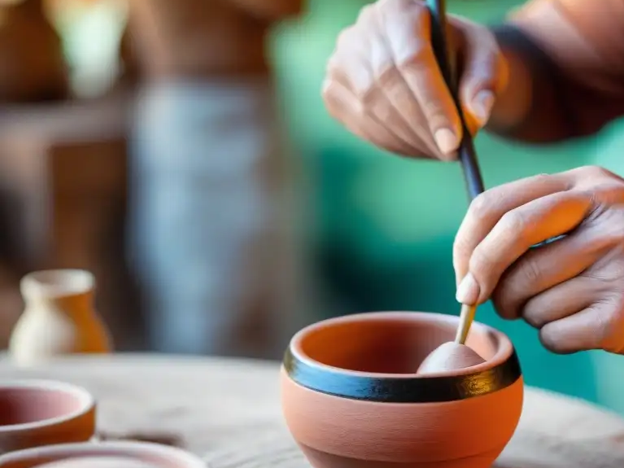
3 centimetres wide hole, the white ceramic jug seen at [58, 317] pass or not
No.
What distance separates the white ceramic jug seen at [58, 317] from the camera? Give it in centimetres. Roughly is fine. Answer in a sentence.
It's 96 centimetres away.
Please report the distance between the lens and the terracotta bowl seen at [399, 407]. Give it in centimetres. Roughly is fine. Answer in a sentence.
It's roughly 67 centimetres from the lens.
